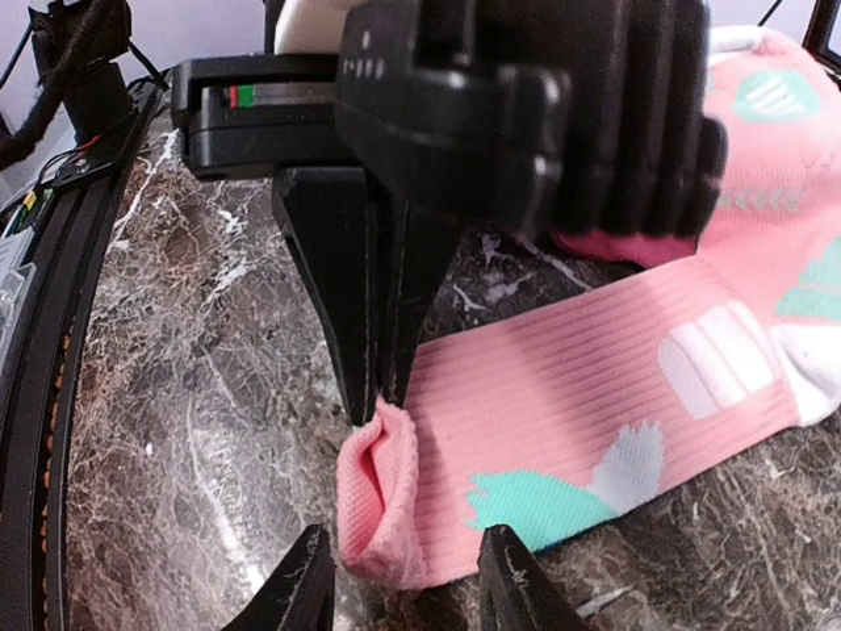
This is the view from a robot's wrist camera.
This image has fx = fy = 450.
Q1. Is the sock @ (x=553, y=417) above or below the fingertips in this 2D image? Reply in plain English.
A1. The sock @ (x=553, y=417) appears above the fingertips in the 2D image.

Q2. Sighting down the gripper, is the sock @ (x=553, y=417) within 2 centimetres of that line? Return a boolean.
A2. False

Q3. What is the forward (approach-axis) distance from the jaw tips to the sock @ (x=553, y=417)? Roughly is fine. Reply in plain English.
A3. In the gripper's forward direction, the gap from the tips to the sock @ (x=553, y=417) measures 5 centimetres.

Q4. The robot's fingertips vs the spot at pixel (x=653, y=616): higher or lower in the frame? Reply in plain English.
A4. The robot's fingertips are higher in the frame.

